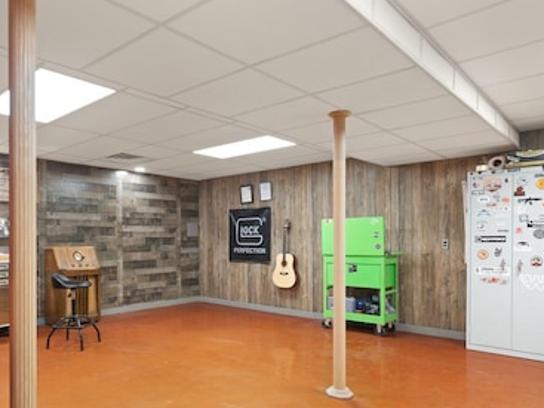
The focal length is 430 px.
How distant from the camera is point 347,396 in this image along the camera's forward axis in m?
3.49

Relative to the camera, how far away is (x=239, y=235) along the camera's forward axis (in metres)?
8.04

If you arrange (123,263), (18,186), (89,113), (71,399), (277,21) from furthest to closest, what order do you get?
(123,263) > (89,113) > (71,399) > (277,21) > (18,186)

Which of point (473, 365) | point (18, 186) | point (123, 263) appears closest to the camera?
point (18, 186)

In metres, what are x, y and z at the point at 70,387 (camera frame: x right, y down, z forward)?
(-1.75, 1.60, 3.39)

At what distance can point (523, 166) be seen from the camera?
5138 mm

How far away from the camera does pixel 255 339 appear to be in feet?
18.0

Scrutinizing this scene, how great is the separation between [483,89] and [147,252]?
18.8 feet

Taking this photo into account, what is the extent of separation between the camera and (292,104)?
3.76 m

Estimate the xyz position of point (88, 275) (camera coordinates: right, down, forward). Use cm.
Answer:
(-280, 108, 614)

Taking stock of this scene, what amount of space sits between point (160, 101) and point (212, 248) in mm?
5193

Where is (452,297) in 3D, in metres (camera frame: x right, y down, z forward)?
(2.31, 1.25, 5.87)

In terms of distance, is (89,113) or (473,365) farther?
(473,365)

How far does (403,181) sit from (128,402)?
480 centimetres

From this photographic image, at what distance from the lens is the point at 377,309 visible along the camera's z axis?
19.6 ft

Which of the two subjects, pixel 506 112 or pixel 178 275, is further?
pixel 178 275

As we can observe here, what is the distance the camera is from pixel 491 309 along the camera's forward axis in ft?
16.9

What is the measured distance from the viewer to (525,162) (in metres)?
5.12

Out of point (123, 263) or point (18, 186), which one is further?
point (123, 263)

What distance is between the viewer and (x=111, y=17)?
7.23 ft

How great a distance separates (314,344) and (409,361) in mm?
1111

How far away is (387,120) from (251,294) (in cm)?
456

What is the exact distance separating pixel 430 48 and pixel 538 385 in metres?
3.11
